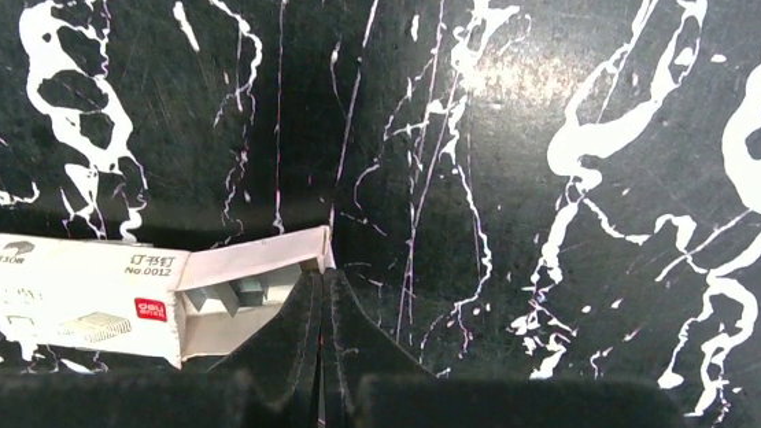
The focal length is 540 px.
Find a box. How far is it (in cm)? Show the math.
Position in the image: (177, 305)
Edges: (153, 247), (155, 356)
Size in the image = sqrt((155 - 153)^2 + (356 - 247)^2) = 109 px
Physical size ≈ 3.2 cm
Depth = focal length * physical size / size in the image = 540 * 3.2 / 109 = 15.9 cm
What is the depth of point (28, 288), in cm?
14.5
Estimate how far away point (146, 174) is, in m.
0.14
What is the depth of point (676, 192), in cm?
13.5
